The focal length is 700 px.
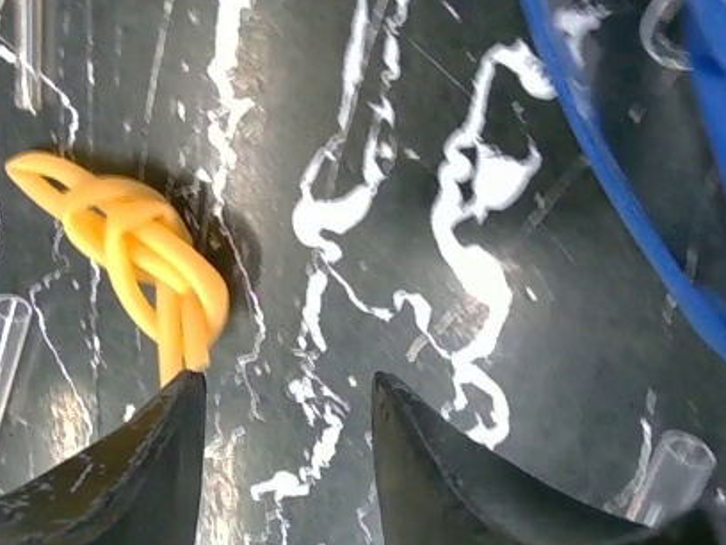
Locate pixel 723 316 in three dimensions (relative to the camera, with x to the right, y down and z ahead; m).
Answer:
(0.083, 0.010, 0.169)

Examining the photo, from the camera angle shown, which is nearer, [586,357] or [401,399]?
[401,399]

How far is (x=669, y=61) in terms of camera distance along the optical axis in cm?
16.9

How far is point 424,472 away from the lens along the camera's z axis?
0.09 meters

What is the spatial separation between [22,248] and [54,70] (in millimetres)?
63

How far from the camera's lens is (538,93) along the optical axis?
17.8cm

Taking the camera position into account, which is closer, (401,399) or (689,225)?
(401,399)

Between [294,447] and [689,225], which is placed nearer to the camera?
[689,225]

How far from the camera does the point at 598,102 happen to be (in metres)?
0.17

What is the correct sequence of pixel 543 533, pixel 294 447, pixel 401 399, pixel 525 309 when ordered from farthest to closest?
pixel 294 447, pixel 525 309, pixel 401 399, pixel 543 533

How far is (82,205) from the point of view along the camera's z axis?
7.52 inches

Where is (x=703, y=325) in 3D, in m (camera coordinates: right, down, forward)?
(0.081, 0.013, 0.172)

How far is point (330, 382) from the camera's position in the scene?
22.3 centimetres

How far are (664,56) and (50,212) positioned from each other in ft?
0.57

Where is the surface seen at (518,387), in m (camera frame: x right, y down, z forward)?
(0.046, 0.034, 0.210)

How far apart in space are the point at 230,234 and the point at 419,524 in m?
0.13

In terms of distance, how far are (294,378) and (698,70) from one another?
0.14m

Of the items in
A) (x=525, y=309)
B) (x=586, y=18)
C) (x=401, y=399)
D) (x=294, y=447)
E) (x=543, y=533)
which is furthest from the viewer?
(x=294, y=447)

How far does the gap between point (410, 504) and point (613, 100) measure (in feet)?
0.39

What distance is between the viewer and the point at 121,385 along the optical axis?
0.796ft

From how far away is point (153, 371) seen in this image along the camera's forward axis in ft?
0.78

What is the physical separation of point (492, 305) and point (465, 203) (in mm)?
31

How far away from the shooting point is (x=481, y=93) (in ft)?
0.59
